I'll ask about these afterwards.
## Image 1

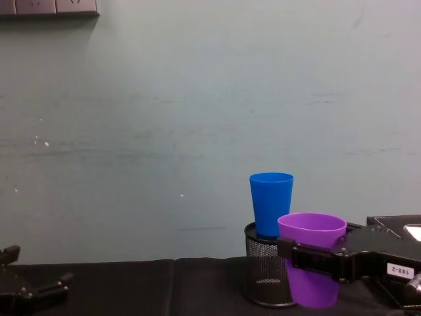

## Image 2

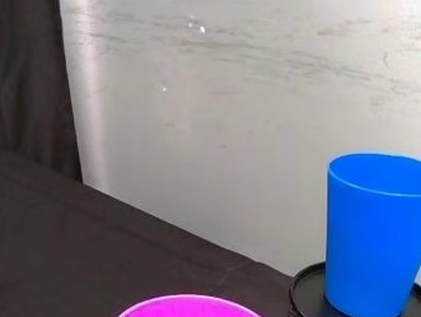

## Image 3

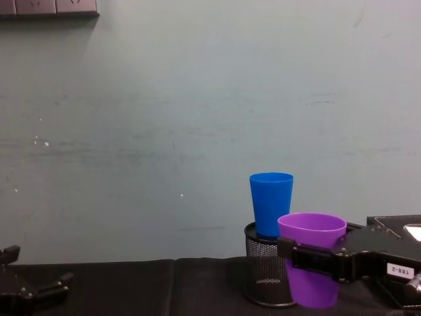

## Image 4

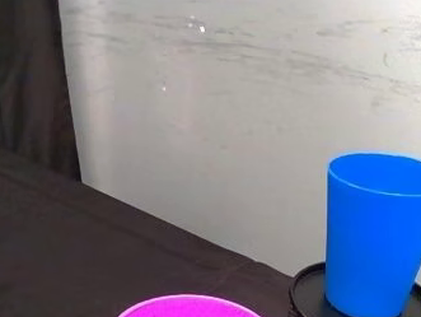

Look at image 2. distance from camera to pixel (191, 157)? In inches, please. Approx. 36.4 inches.
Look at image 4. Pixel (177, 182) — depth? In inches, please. Approx. 37.9 inches.
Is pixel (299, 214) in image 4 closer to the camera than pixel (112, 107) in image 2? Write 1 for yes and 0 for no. 1
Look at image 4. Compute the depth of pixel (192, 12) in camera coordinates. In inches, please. Approx. 33.2 inches.
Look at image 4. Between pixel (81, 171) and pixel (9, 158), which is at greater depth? Pixel (81, 171).
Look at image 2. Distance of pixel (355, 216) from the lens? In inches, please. Approx. 10.4 inches.
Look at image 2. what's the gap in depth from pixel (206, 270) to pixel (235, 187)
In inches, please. Approx. 15.4 inches.
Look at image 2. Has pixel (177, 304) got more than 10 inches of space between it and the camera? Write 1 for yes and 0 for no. 0
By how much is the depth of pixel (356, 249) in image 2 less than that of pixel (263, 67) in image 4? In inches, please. 20.4 inches.
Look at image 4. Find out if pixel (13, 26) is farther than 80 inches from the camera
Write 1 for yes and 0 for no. 0
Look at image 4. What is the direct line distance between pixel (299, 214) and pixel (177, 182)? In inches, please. Approx. 10.1 inches.
